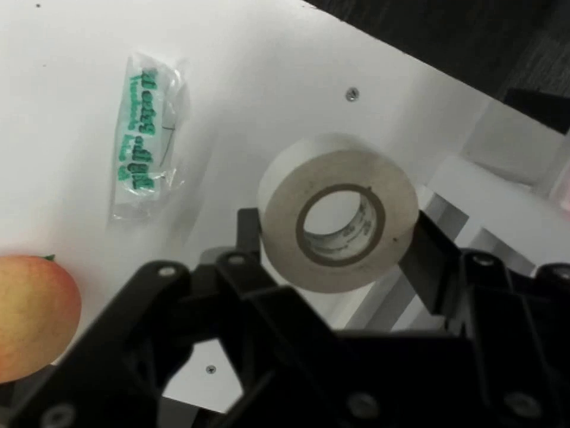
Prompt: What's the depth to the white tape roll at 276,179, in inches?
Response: Depth: 6.1 inches.

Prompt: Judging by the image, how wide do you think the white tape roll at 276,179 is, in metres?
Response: roughly 0.057 metres

